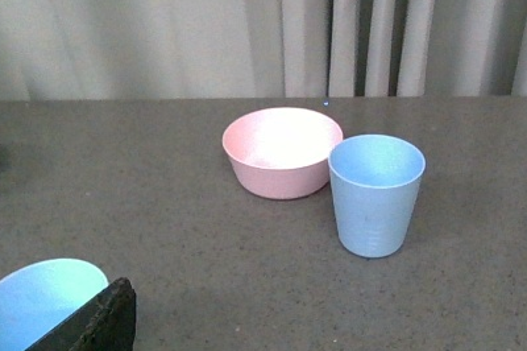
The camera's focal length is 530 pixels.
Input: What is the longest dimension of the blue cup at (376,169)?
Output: 10.4 centimetres
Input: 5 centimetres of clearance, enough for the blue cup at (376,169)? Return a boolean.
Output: False
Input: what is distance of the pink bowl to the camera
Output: 58.1 centimetres
